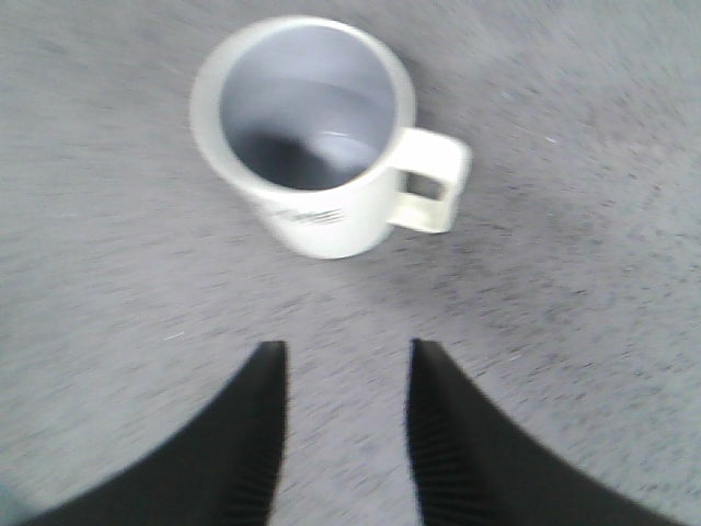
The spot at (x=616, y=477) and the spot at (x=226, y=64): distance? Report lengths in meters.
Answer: My estimate is 0.26 m.
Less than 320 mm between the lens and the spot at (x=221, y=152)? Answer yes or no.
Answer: yes
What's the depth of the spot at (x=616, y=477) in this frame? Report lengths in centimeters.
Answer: Looks like 26 cm.
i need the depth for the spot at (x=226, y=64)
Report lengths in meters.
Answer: The depth is 0.23 m.
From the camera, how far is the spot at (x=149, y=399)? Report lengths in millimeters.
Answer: 288 mm, roughly.
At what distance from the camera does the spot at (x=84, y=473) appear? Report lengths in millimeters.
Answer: 278 mm from the camera.
